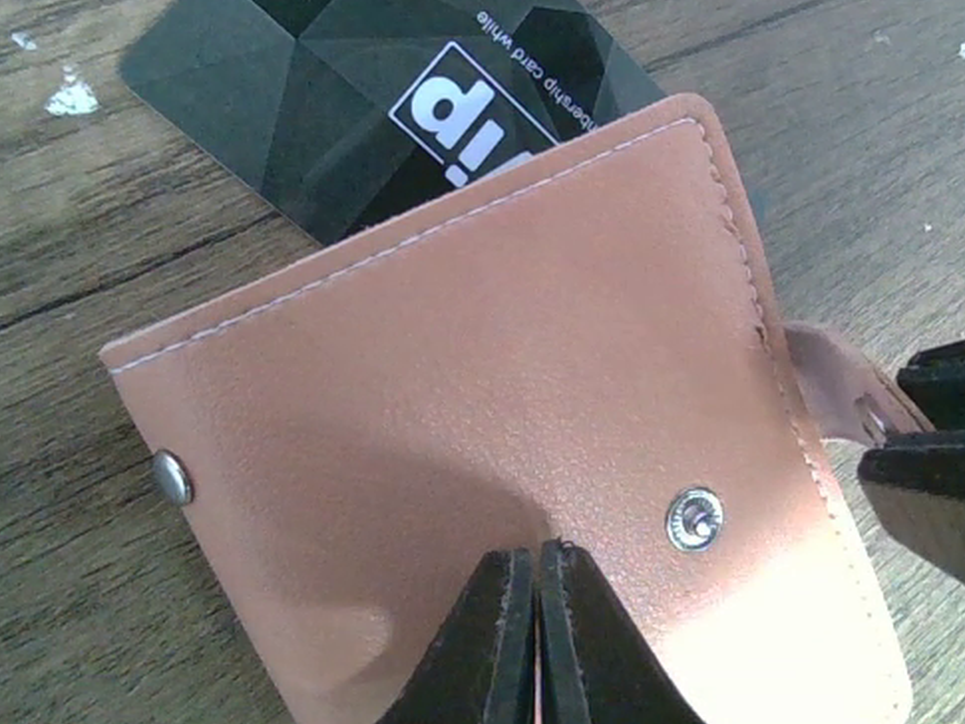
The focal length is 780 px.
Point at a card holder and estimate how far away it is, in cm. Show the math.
Position in the image: (546, 355)
Endpoints: (262, 656), (810, 415)
Apparent size = √((810 − 262)² + (656 − 415)²) = 599 px
True size ≈ 7.6 cm
Depth = focal length × true size / apparent size = 780 × 7.6 / 599 = 9.9 cm
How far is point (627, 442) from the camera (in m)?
0.098
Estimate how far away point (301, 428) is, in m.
0.086
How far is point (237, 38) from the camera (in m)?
0.099
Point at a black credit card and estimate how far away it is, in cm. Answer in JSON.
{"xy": [377, 54], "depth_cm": 10.6}
